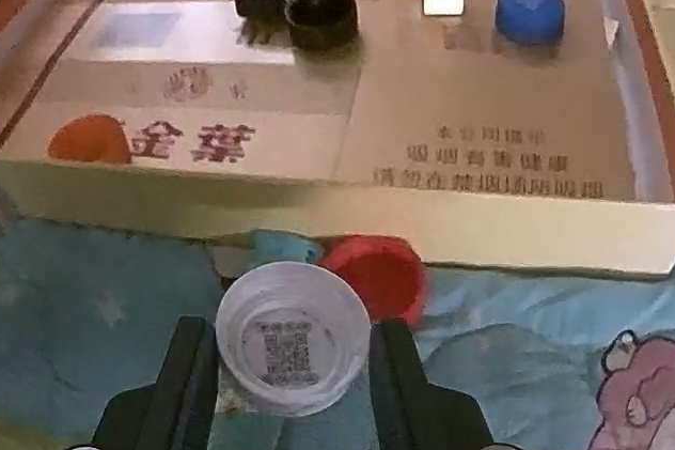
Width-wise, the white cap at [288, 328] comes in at 1.2 inches.
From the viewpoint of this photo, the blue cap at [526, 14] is 10.0 inches away.
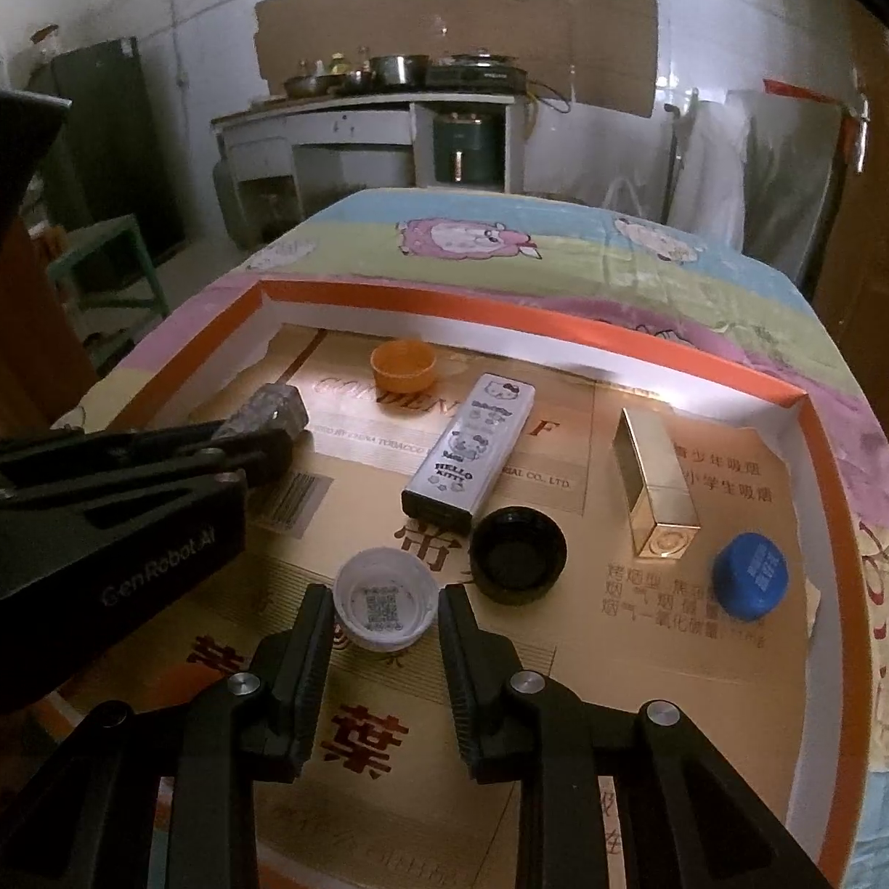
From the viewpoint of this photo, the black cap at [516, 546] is 5.2 inches away.
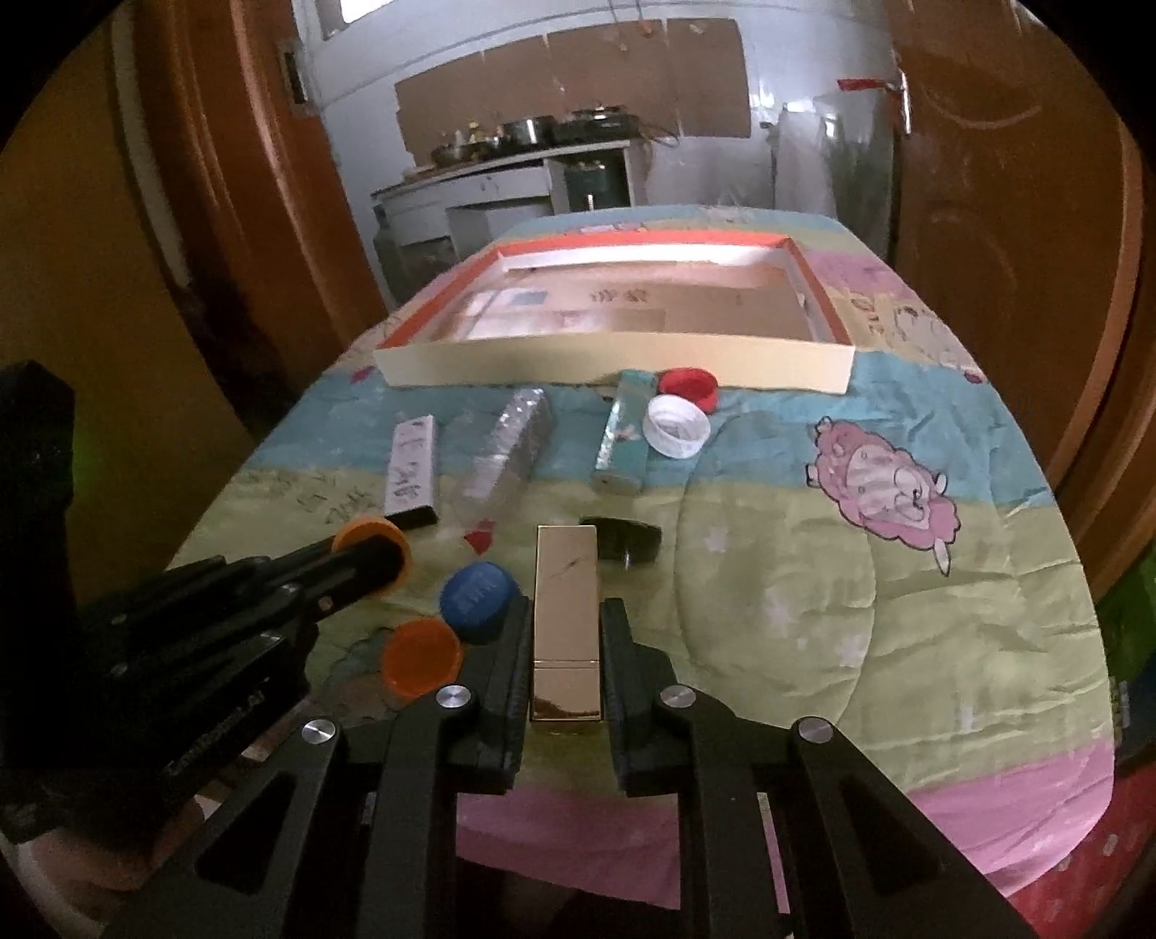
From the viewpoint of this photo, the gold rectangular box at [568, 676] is 4.0 inches away.
